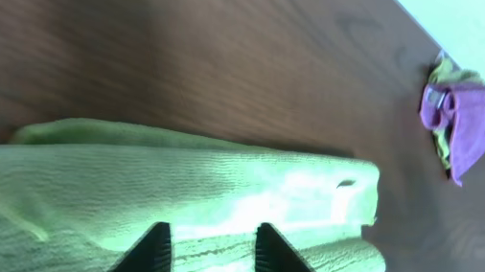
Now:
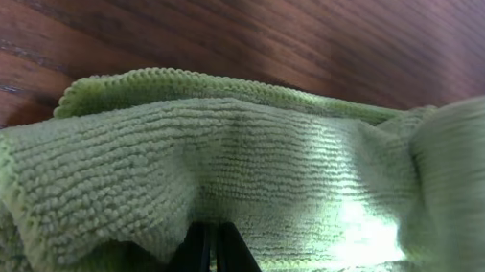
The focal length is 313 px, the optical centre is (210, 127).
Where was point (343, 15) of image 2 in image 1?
[212, 88]
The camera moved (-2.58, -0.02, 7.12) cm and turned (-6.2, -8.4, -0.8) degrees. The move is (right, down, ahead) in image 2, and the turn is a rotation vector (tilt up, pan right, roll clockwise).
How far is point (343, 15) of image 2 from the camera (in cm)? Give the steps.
Match in image 1: (212, 88)
Lens distortion: small
With the camera's turn undone = (212, 88) rotated by (6.2, 8.4, 0.8) degrees = (260, 53)
Parallax in x = 260 − 343 = -83 px
Pixels from centre = 260 − 210 = 50 px
Depth = (focal length × move right − pixels from centre × move ahead) ÷ parallax = (313 × (-2.58) − 50 × 7.12) ÷ (-83) = (-807.54 − 356) ÷ (-83) = -1163.54 ÷ (-83) = 14.0 cm
